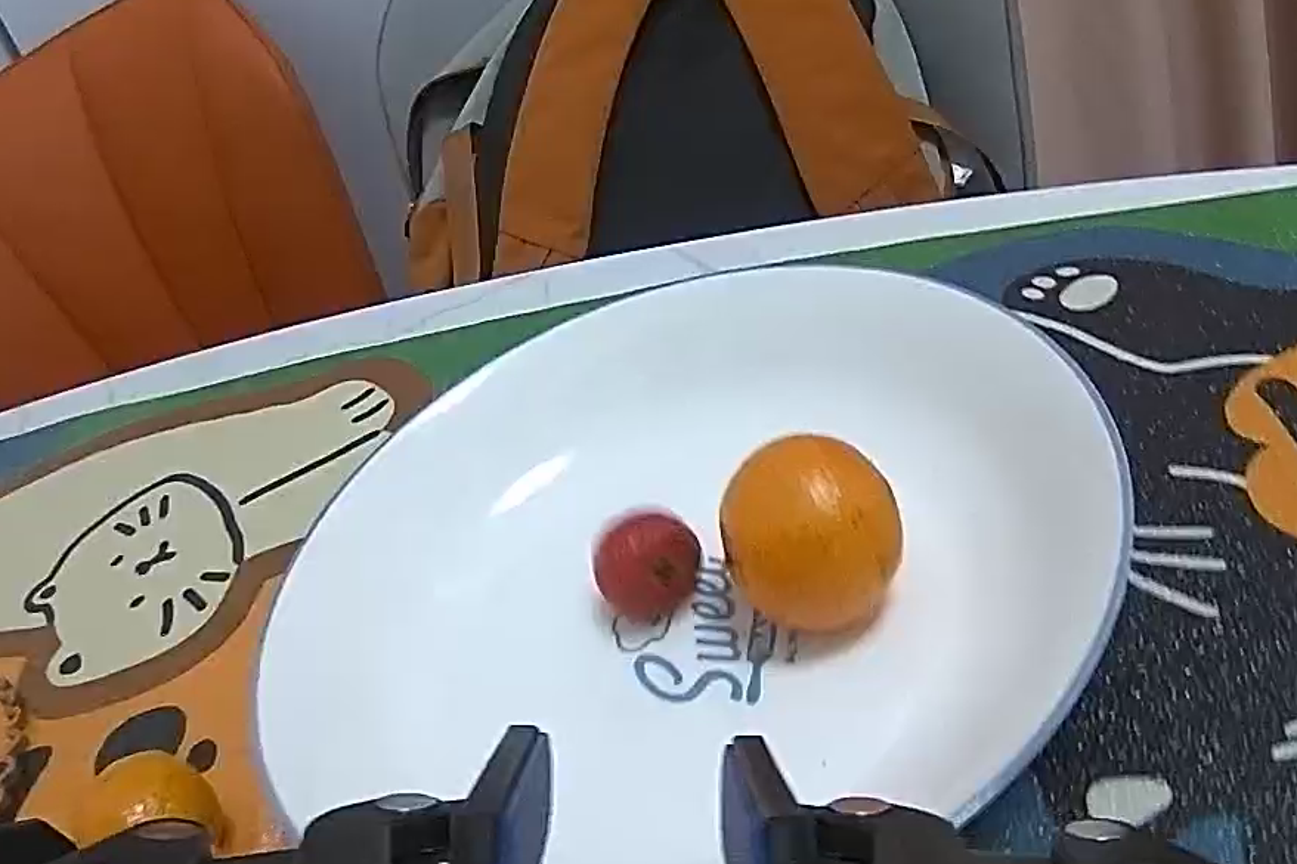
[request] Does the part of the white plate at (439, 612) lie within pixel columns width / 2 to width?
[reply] no
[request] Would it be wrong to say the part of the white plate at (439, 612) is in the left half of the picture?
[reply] no
